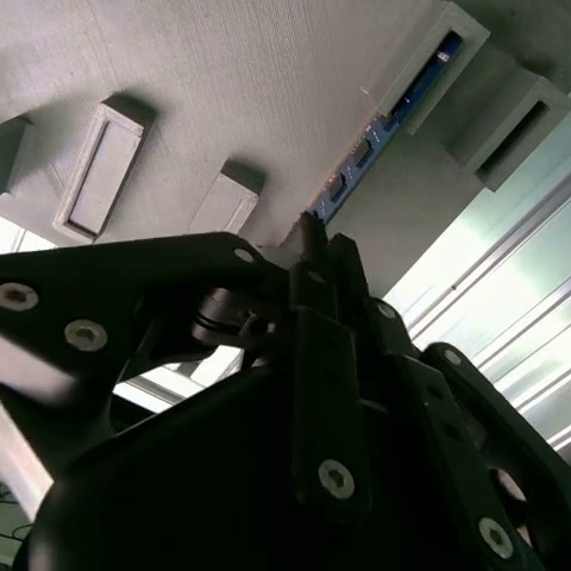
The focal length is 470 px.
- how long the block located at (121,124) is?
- 5.9 cm.
